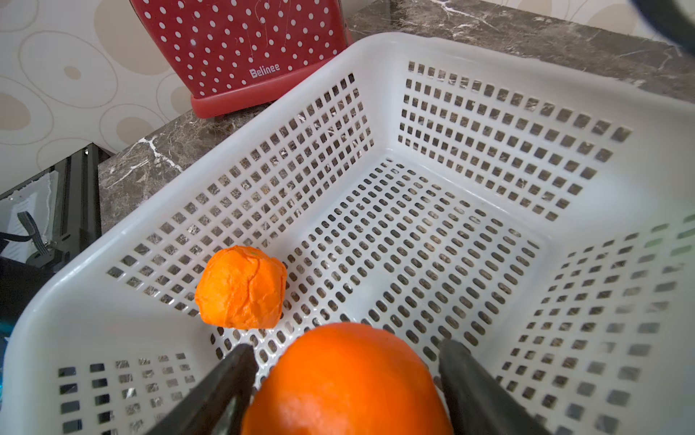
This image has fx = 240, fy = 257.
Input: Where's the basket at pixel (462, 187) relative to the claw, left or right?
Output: Right, judging by the image.
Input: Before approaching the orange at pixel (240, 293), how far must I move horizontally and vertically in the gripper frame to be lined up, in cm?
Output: The gripper should go 7.6 centimeters left and 3.4 centimeters down.
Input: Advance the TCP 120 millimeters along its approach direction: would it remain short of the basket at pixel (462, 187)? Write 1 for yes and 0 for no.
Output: 1
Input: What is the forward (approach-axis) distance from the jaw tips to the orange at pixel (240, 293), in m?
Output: 0.068 meters in the pointing direction.
